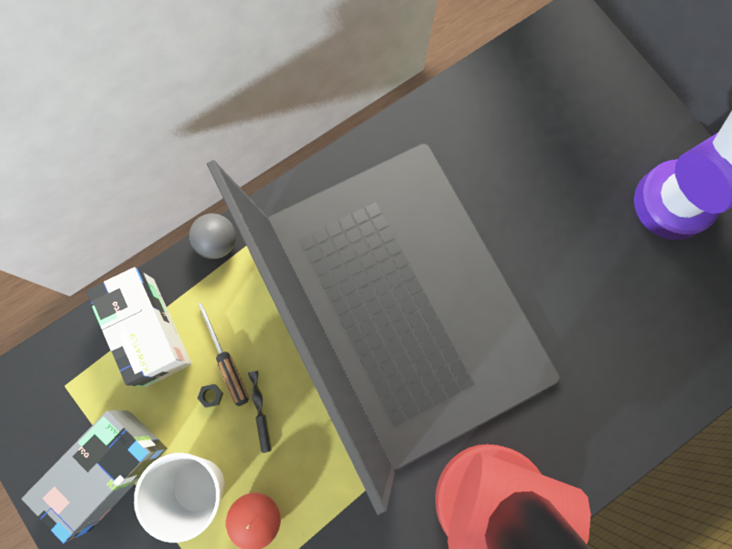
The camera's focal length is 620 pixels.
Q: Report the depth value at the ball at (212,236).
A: Maybe 74.6 centimetres.
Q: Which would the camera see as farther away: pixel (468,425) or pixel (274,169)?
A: Pixel (274,169), I'd say.
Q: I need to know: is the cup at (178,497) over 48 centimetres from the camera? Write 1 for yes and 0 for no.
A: 1
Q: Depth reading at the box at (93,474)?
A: I'd say 67.3 centimetres.
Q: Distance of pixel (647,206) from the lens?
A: 78.5 centimetres from the camera.
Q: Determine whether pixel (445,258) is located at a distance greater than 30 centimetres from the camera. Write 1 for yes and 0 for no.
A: 1
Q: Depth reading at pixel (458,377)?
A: Around 75.7 centimetres.
